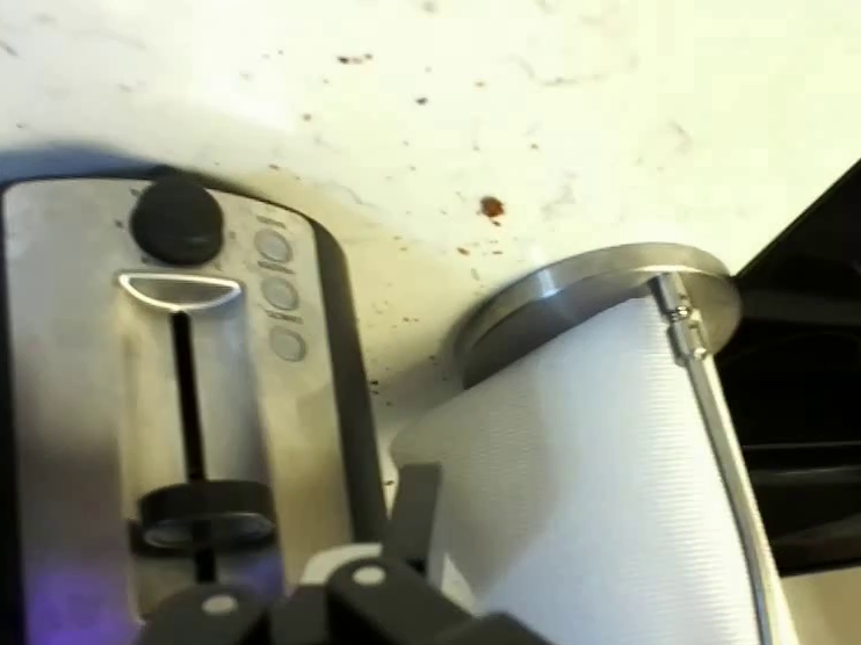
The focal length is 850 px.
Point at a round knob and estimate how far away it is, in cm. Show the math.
Location: (175, 216)
Opposite edges: (165, 262), (194, 182)
Size in the image = √((194 − 165)² + (262 − 182)²) = 85 px
Real size ≈ 2.8 cm
Depth = focal length × real size / size in the image = 850 × 2.8 / 85 = 28.0 cm
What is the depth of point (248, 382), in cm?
27.5
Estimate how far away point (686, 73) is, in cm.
32.9
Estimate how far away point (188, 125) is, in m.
0.295
